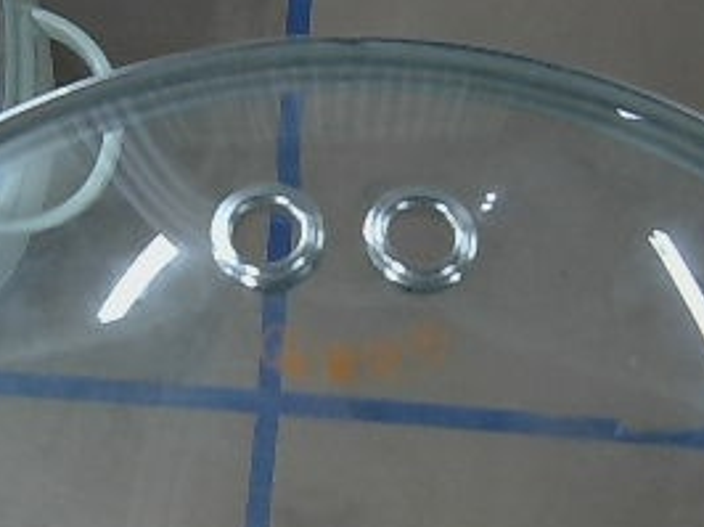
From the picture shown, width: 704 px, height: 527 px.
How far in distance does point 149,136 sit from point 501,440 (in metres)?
0.313

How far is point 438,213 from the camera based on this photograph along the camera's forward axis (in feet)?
0.722

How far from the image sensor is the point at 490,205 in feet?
0.711

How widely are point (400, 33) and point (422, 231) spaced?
30.9cm

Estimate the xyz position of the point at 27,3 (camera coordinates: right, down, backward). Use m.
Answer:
(-0.104, -0.083, -0.393)

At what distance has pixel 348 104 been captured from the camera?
199 mm

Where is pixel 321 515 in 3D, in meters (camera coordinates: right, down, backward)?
(-0.012, 0.100, -0.480)

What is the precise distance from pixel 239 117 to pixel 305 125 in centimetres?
1.1

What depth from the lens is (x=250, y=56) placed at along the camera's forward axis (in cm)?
19.0

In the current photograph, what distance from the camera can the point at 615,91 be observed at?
19.6cm

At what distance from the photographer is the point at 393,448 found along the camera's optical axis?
47.8cm

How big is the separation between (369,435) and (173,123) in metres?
0.297

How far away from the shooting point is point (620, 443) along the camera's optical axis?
0.493 m

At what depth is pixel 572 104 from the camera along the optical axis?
0.198 meters

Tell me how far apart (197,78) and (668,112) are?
0.074m

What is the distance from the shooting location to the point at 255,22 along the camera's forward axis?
51.2 centimetres

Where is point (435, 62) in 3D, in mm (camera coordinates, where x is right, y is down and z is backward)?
(13, -31, -194)

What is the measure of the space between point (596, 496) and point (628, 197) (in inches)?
12.05
